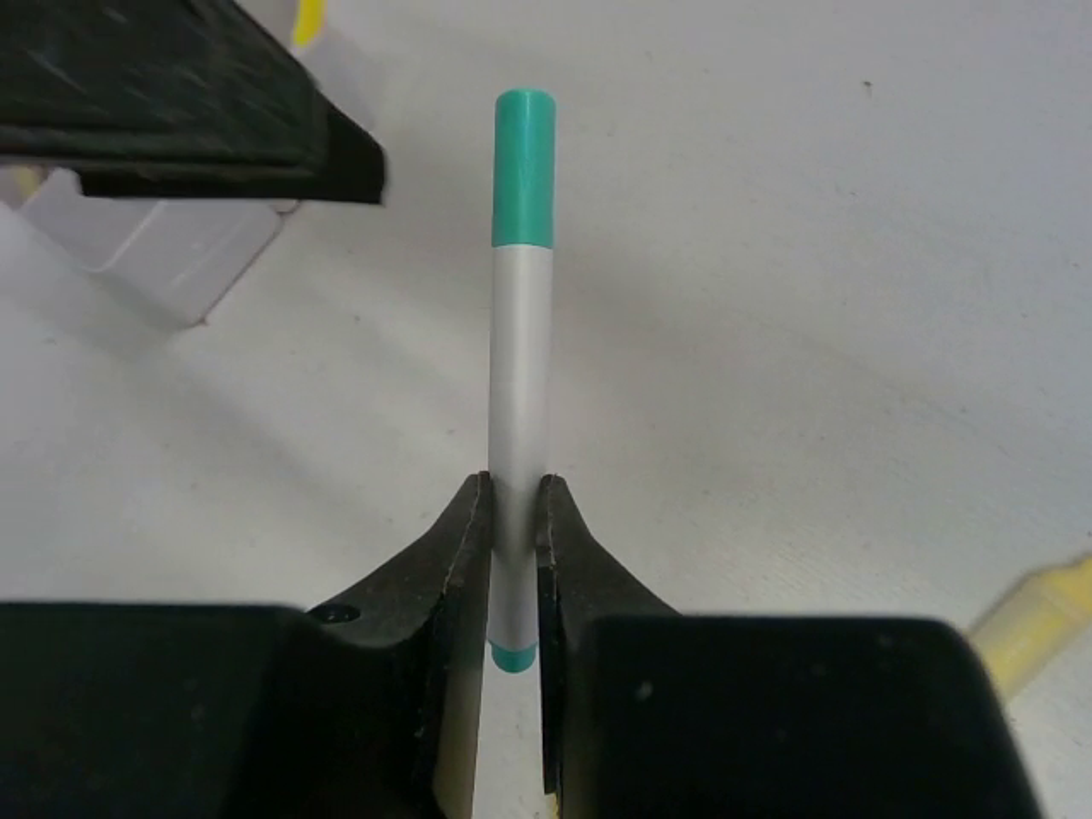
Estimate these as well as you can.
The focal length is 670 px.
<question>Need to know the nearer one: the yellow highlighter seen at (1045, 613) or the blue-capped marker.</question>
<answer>the blue-capped marker</answer>
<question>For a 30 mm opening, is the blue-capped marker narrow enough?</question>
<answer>yes</answer>
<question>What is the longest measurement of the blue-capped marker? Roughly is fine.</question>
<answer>124 mm</answer>
